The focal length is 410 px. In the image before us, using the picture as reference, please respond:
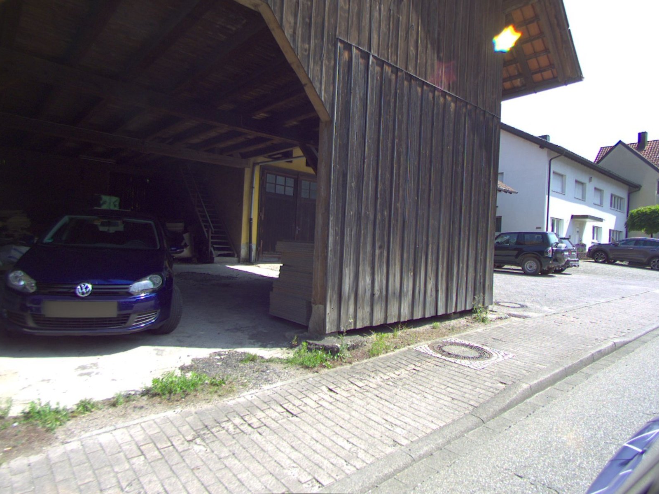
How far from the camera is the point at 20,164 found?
14.2 meters

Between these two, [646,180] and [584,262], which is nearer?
[584,262]

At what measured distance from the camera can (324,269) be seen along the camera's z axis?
16.5 feet

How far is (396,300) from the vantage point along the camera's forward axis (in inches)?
229

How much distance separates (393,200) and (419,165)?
0.82 meters

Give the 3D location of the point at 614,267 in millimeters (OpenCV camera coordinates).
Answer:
(14408, 1004, 21505)

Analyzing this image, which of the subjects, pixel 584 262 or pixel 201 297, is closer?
pixel 201 297

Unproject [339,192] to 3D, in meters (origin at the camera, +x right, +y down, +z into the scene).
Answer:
(0.11, -0.64, 5.02)

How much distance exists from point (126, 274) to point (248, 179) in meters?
10.5

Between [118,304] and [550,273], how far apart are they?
1851 cm

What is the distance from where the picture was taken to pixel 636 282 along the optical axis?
16272mm

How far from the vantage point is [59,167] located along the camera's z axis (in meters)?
15.0

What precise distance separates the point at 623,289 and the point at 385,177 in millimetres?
11959

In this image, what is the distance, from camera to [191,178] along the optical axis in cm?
1529

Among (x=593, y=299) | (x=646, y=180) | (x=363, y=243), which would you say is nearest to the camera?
(x=363, y=243)

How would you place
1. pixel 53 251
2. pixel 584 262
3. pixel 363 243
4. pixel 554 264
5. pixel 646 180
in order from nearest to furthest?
1. pixel 53 251
2. pixel 363 243
3. pixel 554 264
4. pixel 584 262
5. pixel 646 180

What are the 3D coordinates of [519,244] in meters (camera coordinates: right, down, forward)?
(8.18, -0.12, 18.12)

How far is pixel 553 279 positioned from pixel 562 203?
1453 cm

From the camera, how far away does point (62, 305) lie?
12.8 ft

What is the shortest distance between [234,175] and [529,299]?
33.7ft

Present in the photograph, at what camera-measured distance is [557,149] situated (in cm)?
2664

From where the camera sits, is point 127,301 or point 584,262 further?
point 584,262

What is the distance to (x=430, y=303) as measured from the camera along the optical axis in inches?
251
